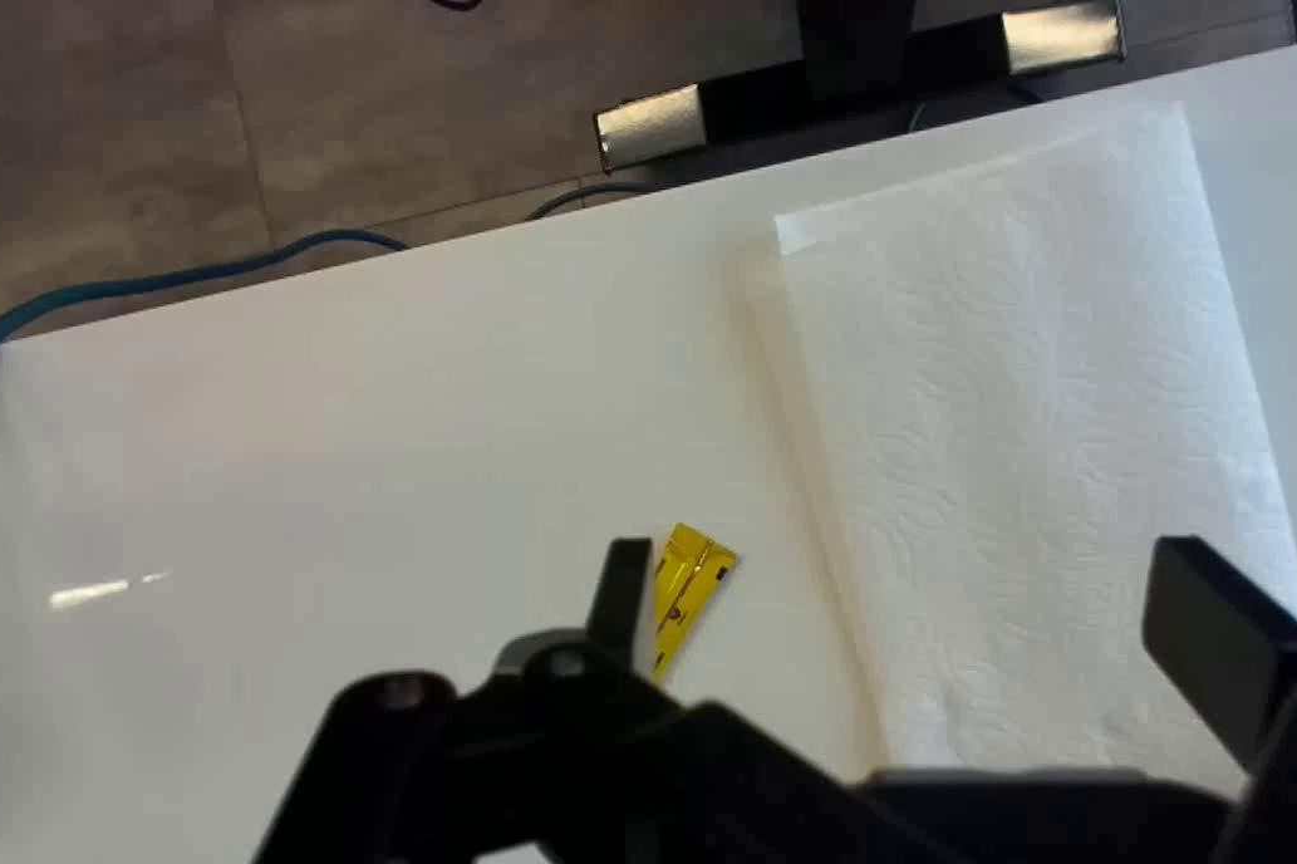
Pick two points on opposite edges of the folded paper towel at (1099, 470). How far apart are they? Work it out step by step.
True size ≈ 17.6 cm
Opposite edges: (824, 544), (1268, 425)
Size in pixels = sqrt((1268 - 824)^2 + (544 - 425)^2) = 460 px
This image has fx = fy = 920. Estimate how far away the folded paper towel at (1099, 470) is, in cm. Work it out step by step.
Depth = focal length * true size / size in pixels = 920 * 17.6 / 460 = 35.2 cm
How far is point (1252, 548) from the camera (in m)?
0.356
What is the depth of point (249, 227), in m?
1.365
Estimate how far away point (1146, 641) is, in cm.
16.1
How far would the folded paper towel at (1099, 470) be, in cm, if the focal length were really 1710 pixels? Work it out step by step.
Depth = focal length * true size / size in pixels = 1710 * 17.6 / 460 = 65.4 cm
